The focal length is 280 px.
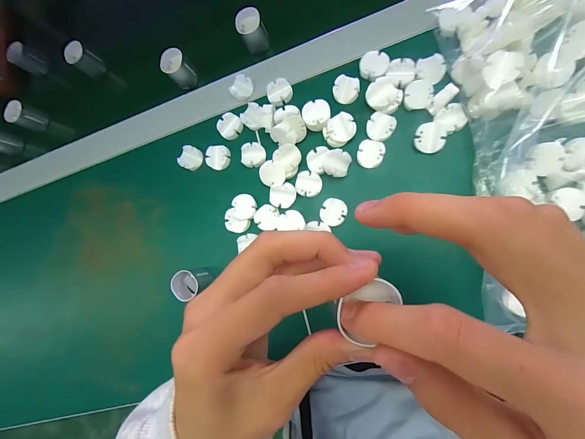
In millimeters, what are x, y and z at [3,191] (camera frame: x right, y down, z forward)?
(-439, -42, 427)

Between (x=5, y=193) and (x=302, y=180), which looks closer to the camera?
(x=302, y=180)

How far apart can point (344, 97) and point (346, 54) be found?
56 millimetres

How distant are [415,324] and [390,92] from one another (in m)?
0.243

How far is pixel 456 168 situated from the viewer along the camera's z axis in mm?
265

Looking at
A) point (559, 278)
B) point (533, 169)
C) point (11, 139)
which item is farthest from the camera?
point (11, 139)

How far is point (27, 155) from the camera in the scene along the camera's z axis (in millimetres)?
416

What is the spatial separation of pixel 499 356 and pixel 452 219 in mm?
42

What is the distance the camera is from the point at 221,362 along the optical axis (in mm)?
114

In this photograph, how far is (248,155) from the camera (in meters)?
0.309

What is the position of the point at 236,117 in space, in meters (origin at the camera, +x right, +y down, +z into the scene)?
(-0.064, -0.115, 0.316)

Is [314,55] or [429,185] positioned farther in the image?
[314,55]

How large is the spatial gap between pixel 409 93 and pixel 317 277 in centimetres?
23.8

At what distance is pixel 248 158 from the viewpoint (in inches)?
12.13

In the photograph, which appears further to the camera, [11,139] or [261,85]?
[11,139]

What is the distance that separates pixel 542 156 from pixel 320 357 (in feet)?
0.832

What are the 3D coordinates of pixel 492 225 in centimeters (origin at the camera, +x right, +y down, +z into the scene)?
(6.3, 0.2, 8.9)

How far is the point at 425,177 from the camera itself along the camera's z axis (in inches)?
10.75

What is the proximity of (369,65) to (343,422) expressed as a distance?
15.13 inches

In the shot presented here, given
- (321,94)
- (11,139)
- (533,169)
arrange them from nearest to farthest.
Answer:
(533,169), (321,94), (11,139)

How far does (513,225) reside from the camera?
87mm

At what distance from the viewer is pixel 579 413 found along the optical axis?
0.231 ft

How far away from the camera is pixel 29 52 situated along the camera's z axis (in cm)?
39.2
